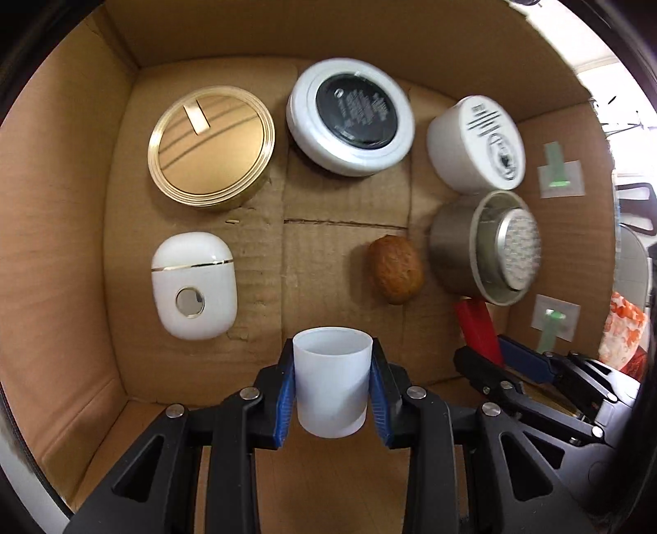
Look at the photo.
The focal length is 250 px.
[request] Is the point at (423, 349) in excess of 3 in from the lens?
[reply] Yes.
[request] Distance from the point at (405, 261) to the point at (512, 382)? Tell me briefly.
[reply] Best guess: 3.4 in.
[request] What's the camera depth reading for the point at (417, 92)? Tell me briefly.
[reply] About 5.6 in from the camera.
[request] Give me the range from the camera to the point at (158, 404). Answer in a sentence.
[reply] That's 5.1 in.
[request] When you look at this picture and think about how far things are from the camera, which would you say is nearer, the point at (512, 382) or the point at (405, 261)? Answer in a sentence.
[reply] That's the point at (512, 382).
